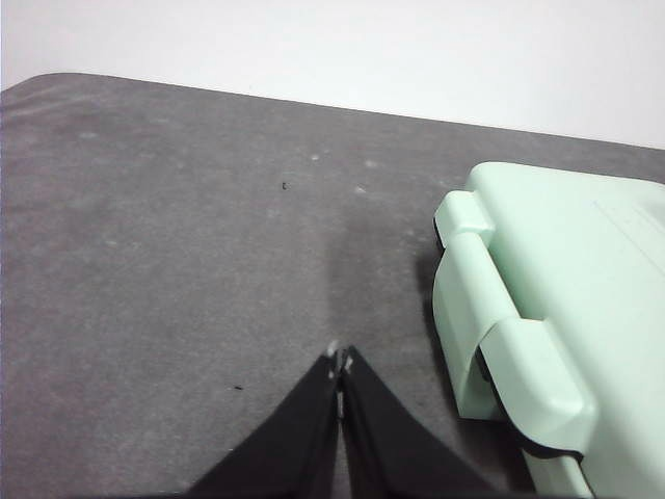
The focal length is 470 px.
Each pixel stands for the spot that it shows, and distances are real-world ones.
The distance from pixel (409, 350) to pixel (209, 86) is 52.0 cm.
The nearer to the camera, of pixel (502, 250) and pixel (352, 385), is pixel (352, 385).
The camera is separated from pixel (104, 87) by 61.1 cm.
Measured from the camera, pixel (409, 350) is 29.0 cm away.
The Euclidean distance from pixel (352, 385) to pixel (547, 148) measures 65.1 cm.
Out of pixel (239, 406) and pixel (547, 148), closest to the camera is pixel (239, 406).
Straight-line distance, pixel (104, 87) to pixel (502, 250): 56.7 cm.
